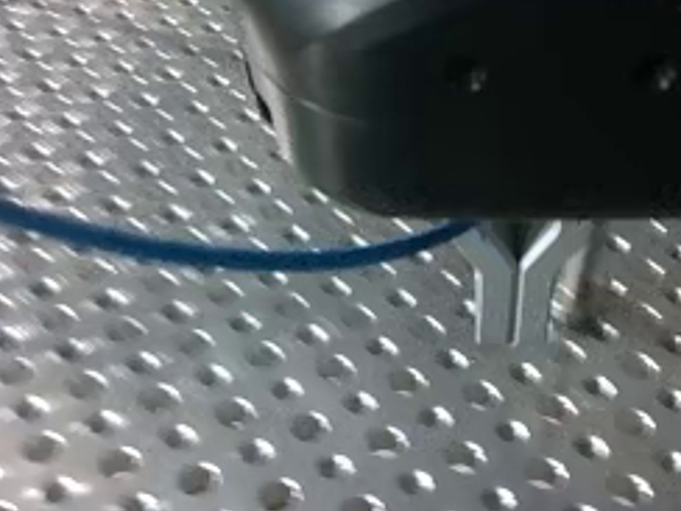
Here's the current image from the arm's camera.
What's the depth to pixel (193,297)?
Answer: 25.2 cm
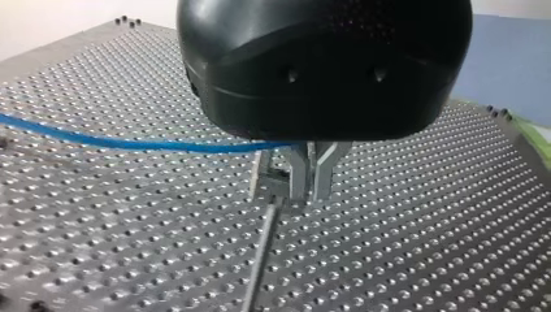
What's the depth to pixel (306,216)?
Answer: 39.0 cm
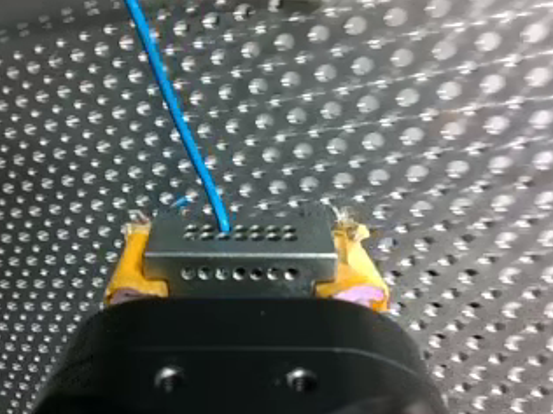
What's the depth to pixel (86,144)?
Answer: 35.7 cm
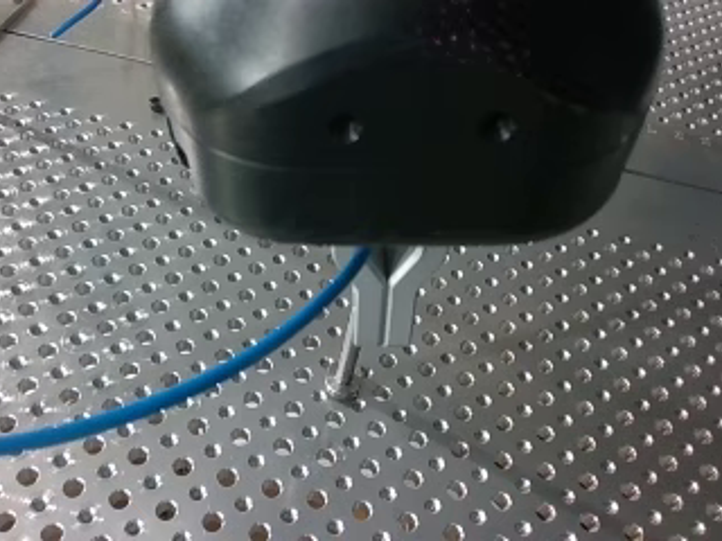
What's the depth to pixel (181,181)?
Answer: 40.8 cm
